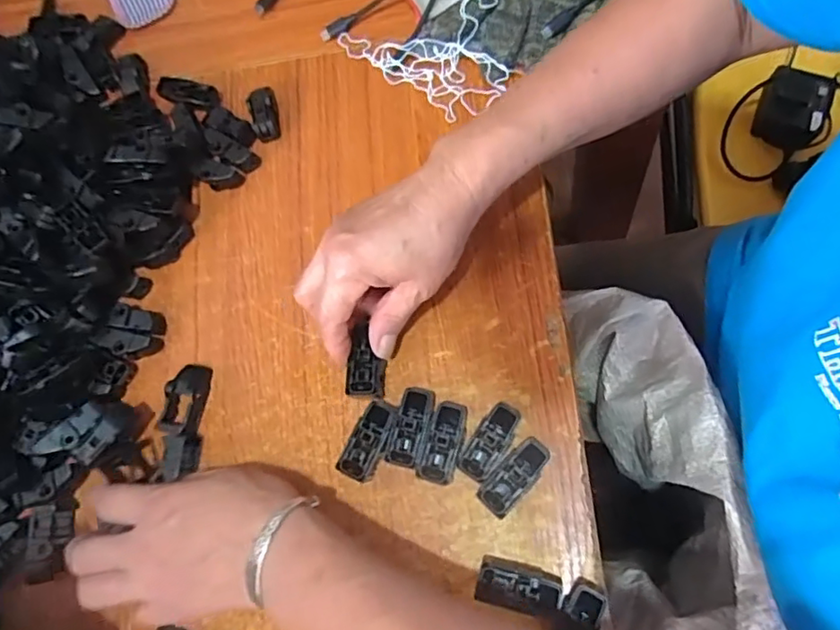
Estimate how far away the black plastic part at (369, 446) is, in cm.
38.6
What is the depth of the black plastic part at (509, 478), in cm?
36.8
